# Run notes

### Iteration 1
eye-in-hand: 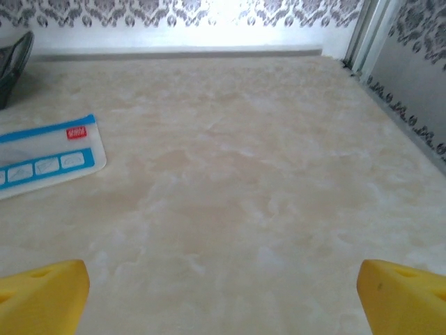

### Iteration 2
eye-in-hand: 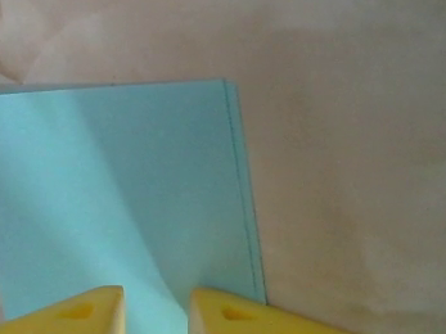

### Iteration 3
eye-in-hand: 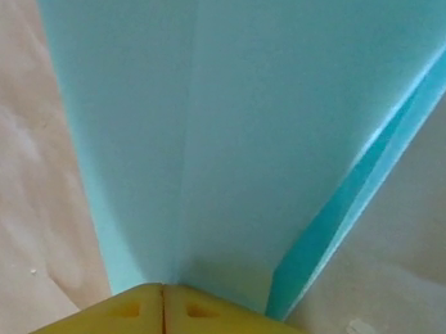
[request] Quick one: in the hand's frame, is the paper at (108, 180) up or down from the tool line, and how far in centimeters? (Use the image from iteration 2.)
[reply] 1.8 cm up
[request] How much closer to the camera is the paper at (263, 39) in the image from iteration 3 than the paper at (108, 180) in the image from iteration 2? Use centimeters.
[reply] 2.6 cm
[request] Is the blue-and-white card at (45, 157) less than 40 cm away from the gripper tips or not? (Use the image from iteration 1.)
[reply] Yes
